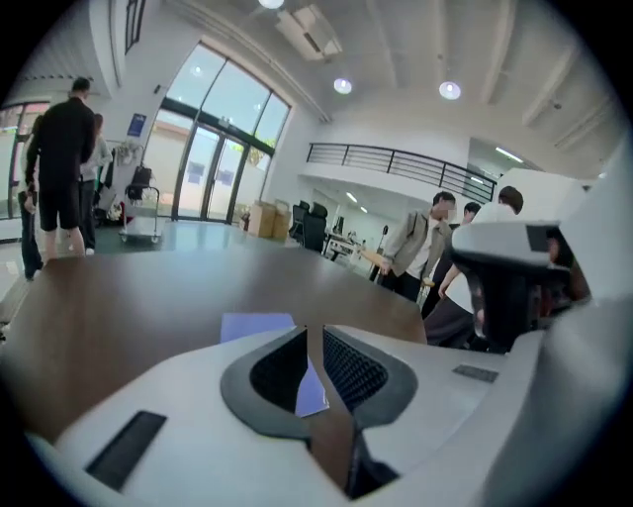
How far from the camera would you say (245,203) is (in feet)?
14.221

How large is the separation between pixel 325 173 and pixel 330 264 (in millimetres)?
4692

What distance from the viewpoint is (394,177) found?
11.945 ft

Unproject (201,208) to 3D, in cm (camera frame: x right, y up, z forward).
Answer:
(-298.4, 117.9, 328.1)

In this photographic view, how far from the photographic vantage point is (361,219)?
24.244ft

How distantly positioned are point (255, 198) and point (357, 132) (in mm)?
4058

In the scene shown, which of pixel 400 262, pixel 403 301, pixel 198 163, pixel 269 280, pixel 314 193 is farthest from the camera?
pixel 314 193

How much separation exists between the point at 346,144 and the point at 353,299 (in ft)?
17.602

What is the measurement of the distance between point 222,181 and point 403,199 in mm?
5198

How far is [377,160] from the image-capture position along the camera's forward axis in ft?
12.693

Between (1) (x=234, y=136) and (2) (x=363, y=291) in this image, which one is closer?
(2) (x=363, y=291)

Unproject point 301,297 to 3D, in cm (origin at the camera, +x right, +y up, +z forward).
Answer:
(-4.3, -13.9, 45.3)

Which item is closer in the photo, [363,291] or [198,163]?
[363,291]

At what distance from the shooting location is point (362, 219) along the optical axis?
736.1cm

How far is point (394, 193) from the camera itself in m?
3.790

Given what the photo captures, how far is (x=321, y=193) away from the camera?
673.2cm

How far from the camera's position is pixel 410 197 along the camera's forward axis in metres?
3.522

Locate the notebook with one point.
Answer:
(258,328)
